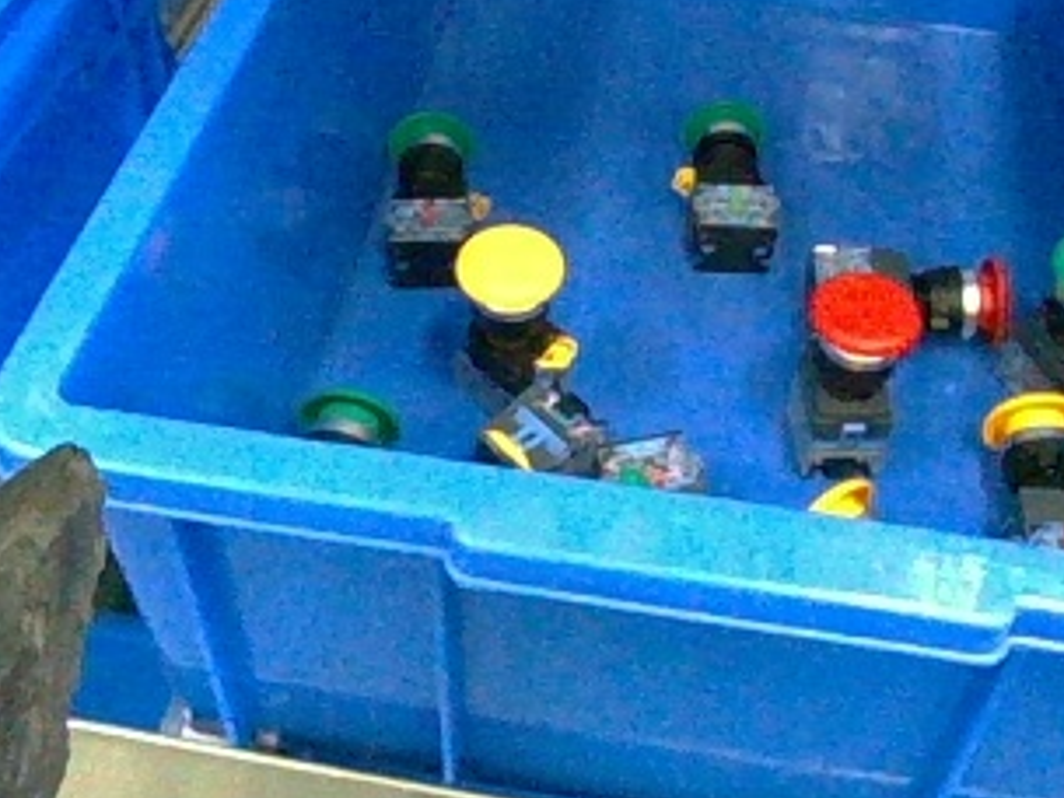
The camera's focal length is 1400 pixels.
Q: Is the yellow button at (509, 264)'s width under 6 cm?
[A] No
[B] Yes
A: [B] Yes
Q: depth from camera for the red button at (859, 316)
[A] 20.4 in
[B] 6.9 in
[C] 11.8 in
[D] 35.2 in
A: [A] 20.4 in
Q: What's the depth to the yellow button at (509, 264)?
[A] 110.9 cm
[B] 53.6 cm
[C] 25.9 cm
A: [B] 53.6 cm
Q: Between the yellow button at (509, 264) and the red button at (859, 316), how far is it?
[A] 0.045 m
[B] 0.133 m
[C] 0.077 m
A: [B] 0.133 m
